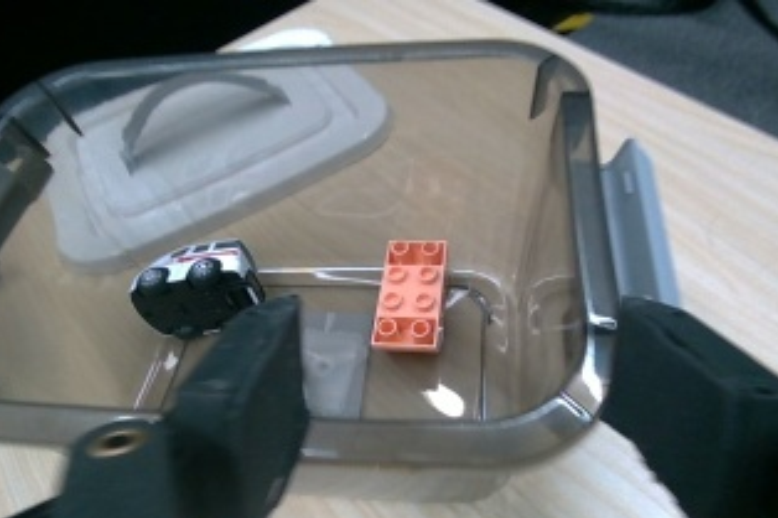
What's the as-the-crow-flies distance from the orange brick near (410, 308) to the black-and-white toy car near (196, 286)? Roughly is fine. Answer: 0.11 m
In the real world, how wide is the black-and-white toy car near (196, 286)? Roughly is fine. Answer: 0.04 m
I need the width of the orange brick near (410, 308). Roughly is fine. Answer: 0.03 m
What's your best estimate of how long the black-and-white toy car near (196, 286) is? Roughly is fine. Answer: 0.06 m
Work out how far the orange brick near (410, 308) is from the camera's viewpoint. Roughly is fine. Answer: 0.27 m
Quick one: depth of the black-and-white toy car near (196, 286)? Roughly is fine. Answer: 0.27 m
